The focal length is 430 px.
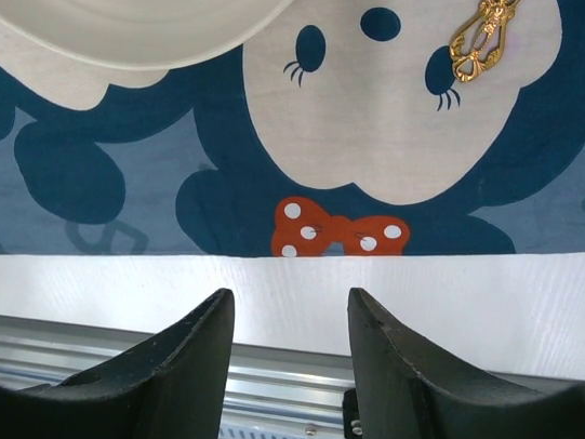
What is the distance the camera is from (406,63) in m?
0.181

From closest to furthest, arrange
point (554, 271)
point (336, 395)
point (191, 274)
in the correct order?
1. point (554, 271)
2. point (191, 274)
3. point (336, 395)

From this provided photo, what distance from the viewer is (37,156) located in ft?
0.844

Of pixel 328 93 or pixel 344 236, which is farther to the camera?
pixel 344 236

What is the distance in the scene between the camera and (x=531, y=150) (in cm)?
19.0

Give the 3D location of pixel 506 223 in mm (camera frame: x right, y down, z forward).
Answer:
(110, 2, 214)

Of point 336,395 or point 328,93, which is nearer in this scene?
point 328,93

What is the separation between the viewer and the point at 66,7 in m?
0.183

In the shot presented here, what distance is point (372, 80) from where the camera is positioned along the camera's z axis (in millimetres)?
188

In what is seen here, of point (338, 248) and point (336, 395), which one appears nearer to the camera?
point (338, 248)

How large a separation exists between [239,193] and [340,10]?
108mm

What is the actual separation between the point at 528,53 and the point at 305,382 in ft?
0.912

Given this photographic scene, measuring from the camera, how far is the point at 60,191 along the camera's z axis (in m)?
0.271

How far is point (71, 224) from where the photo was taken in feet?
0.940

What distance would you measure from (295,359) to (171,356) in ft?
0.844

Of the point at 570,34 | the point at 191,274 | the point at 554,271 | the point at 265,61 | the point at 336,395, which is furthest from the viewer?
the point at 336,395

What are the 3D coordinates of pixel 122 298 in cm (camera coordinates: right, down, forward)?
(-13.1, 6.2, 32.7)

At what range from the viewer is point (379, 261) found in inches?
9.79

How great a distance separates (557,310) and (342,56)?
19.2 cm

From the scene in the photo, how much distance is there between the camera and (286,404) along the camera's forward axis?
36.9 centimetres

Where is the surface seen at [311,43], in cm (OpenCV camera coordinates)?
(0.8, -7.6, 18.5)

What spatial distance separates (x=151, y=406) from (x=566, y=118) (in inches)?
7.62

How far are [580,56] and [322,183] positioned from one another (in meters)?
0.122
